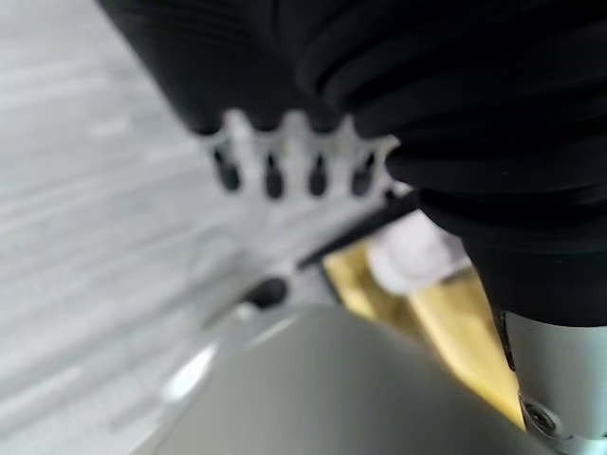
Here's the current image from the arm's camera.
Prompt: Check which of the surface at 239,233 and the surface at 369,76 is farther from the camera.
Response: the surface at 239,233

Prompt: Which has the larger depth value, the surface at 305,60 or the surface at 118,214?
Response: the surface at 118,214

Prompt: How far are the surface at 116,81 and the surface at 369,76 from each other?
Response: about 81.2 cm

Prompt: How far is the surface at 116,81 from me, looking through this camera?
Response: about 66.2 cm

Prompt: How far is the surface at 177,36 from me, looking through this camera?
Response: about 7.0 cm

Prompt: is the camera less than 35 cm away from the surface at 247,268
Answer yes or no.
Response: no

